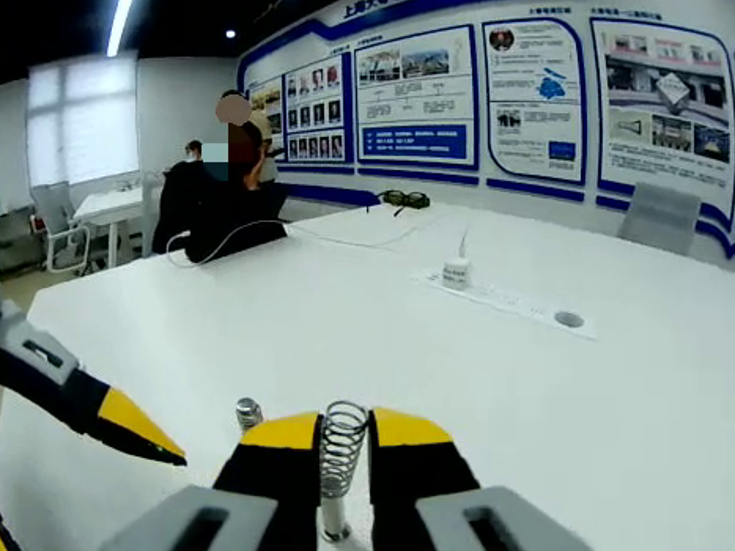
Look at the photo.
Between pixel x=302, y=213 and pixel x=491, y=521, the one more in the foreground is pixel x=491, y=521.
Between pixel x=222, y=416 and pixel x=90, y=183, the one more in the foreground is pixel x=222, y=416.
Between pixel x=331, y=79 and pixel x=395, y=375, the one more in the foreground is pixel x=395, y=375.
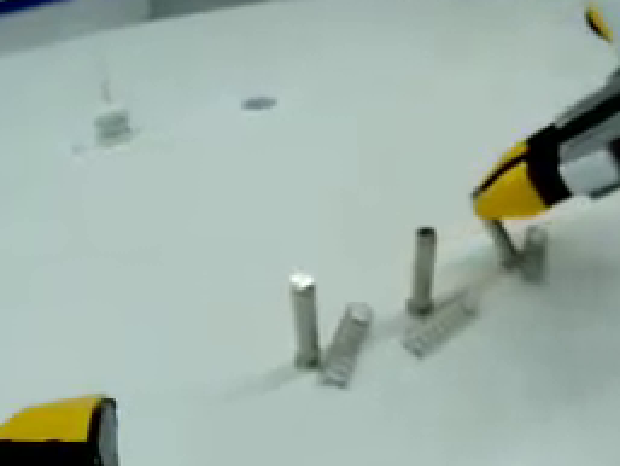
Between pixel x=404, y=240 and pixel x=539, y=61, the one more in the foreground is pixel x=404, y=240.
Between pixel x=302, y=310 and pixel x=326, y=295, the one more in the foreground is pixel x=302, y=310.
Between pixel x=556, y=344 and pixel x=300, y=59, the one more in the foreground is pixel x=556, y=344.
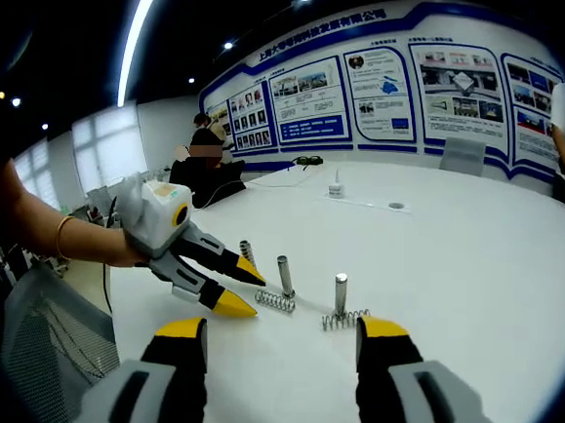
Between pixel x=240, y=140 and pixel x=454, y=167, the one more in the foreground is pixel x=454, y=167.
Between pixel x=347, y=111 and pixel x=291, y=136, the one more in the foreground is pixel x=347, y=111.
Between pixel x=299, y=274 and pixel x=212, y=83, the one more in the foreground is pixel x=299, y=274.
